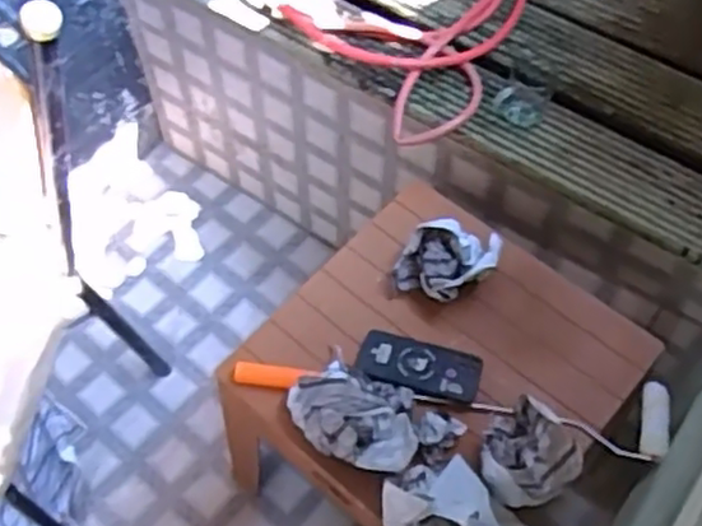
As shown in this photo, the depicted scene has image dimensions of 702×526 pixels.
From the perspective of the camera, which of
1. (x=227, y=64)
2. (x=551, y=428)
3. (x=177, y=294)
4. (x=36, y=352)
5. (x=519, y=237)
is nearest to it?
(x=551, y=428)

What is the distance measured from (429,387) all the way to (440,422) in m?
0.068

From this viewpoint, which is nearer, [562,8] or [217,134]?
[562,8]

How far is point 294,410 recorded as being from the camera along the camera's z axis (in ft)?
3.598

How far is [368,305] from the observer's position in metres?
1.257

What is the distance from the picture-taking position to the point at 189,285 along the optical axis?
178.7 centimetres

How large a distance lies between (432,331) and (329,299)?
16.1 cm

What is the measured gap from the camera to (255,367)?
3.839ft

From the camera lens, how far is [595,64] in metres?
1.421

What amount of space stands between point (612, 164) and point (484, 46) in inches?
11.91

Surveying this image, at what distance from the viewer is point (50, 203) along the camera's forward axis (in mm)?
1119

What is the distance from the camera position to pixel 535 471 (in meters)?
1.016

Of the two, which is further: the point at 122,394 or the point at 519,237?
the point at 122,394

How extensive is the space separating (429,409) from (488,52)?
62.0cm

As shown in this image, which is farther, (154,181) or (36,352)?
(154,181)

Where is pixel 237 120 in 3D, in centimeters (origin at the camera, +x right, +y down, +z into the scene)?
(-22.9, -28.8, 169.1)

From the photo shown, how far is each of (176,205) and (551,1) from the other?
91.0 cm

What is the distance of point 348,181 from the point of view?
1.598m

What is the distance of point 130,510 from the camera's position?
153.9 centimetres

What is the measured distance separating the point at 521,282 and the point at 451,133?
10.36 inches

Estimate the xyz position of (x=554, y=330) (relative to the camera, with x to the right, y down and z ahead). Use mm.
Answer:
(296, 98, 1227)

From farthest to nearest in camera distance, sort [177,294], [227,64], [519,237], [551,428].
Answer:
1. [177,294]
2. [227,64]
3. [519,237]
4. [551,428]

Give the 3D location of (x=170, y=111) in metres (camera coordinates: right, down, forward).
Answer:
(-0.397, -0.333, 1.834)
